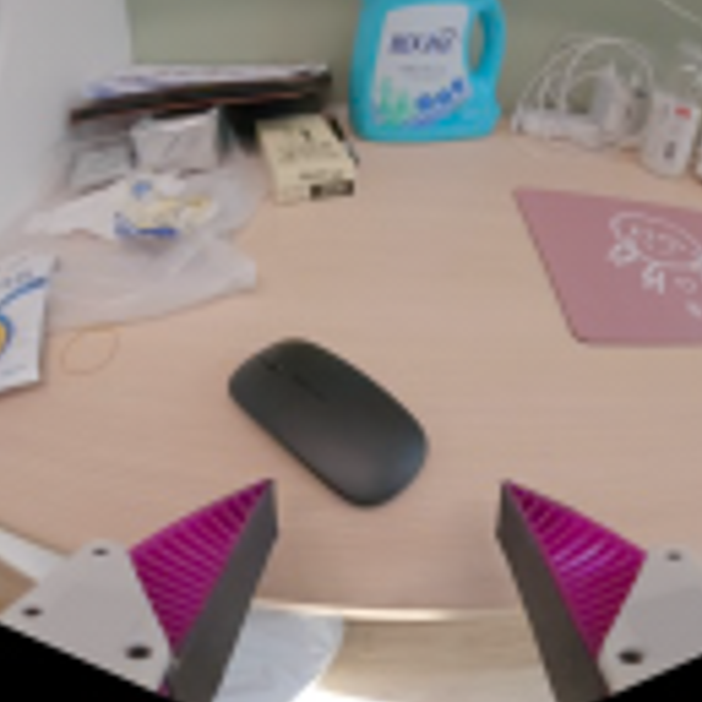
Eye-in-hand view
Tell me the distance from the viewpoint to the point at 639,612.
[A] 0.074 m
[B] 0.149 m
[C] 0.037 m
[A] 0.074 m
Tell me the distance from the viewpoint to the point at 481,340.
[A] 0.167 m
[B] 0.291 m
[B] 0.291 m
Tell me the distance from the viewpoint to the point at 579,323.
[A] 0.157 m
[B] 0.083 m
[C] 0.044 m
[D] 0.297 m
[D] 0.297 m
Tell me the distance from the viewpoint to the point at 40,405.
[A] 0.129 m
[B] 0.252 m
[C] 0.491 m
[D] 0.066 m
[B] 0.252 m
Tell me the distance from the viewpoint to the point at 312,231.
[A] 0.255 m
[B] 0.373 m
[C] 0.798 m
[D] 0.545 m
[B] 0.373 m
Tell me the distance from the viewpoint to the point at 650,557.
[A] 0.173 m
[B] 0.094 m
[B] 0.094 m
